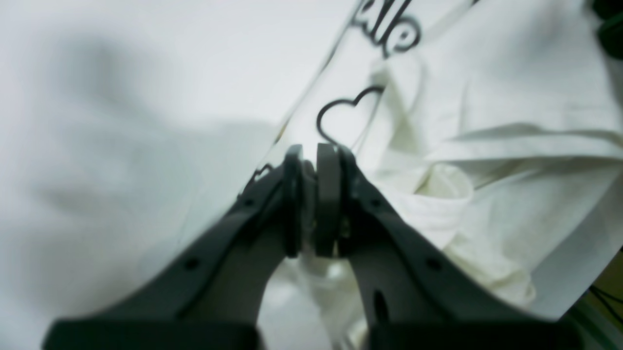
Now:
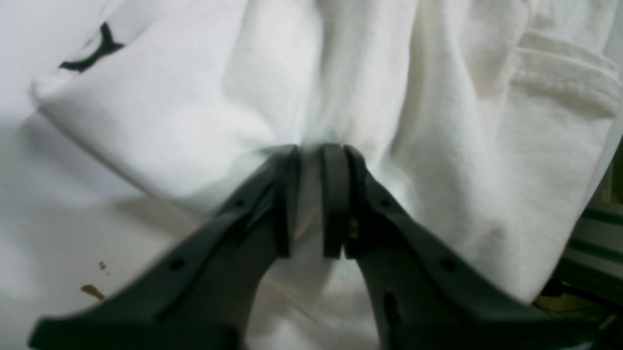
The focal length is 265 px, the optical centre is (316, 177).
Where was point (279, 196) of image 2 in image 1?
on the gripper
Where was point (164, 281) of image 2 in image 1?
on the gripper
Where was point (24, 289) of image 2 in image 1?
out of view
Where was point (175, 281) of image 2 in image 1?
on the gripper
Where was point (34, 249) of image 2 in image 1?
out of view
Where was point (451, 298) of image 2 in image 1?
on the gripper
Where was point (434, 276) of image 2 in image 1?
on the gripper
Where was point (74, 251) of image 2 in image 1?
out of view
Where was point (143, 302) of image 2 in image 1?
on the gripper
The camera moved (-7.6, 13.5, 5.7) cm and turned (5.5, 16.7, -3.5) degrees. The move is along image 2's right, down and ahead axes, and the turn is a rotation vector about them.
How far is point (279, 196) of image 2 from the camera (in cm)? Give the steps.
Match in image 1: it moves with the camera, so can't triangulate
Depth ≈ 8.8 cm
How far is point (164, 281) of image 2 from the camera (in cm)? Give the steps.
Match in image 1: it moves with the camera, so can't triangulate
Depth ≈ 5.5 cm
